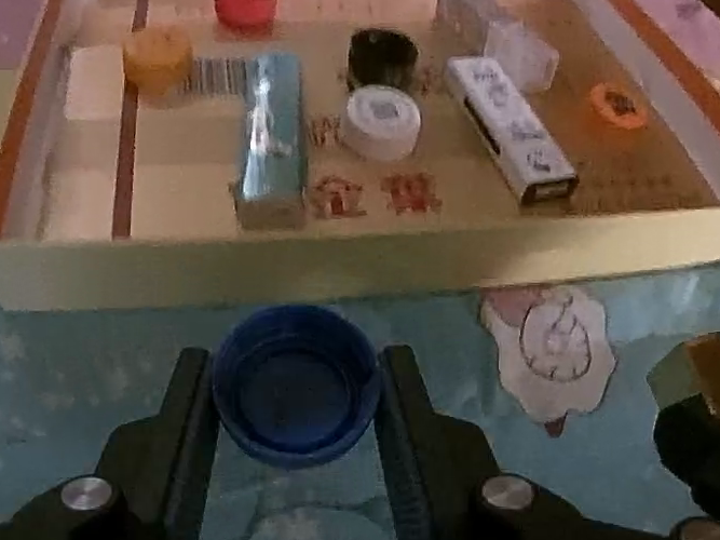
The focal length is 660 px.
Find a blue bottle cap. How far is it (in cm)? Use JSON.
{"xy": [294, 400], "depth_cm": 11.7}
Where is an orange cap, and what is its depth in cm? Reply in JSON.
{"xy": [617, 103], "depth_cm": 27.3}
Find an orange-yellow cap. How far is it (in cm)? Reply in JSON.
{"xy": [157, 59], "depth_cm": 25.9}
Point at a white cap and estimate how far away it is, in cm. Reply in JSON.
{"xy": [383, 122], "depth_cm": 24.5}
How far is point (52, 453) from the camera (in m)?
0.157
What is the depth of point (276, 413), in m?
0.115
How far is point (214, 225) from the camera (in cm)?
22.0
